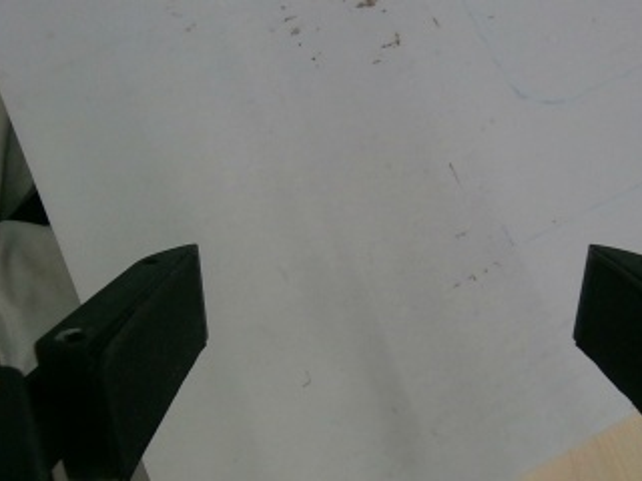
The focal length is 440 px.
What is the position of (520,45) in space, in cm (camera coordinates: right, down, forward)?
(13.7, -13.4, 28.8)

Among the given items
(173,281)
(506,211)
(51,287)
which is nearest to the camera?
(173,281)

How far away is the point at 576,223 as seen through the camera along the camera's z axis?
0.27 meters

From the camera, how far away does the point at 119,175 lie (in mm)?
273

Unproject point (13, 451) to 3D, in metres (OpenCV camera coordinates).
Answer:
(-0.034, 0.024, 0.051)

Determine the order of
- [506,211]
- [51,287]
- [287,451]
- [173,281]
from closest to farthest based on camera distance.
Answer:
[173,281]
[287,451]
[506,211]
[51,287]

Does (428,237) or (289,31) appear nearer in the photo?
(428,237)

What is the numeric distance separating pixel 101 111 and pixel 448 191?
0.22m

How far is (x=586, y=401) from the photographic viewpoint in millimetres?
252

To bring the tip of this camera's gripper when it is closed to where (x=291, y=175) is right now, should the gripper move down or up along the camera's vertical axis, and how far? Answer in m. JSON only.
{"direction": "up", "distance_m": 0.047}

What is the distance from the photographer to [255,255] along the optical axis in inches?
10.46

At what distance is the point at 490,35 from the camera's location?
28.9cm

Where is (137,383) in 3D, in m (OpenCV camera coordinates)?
(-0.029, 0.023, 0.071)

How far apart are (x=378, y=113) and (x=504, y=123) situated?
84 millimetres

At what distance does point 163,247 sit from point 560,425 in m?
0.26

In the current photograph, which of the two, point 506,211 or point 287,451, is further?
point 506,211

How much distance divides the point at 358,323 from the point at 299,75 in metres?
0.16

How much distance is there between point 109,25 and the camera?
288 mm

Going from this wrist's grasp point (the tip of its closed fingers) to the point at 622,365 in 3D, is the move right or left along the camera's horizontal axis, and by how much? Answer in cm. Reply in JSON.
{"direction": "right", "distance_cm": 4.2}

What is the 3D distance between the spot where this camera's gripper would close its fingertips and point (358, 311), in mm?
154

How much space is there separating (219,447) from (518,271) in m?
0.21

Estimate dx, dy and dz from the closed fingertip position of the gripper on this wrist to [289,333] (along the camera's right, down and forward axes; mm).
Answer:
(-34, 49, 147)

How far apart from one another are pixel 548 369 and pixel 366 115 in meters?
0.20

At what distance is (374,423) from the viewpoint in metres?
0.25

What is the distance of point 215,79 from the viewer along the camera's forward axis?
0.28 m

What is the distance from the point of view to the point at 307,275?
26.4cm

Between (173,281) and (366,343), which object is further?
(366,343)
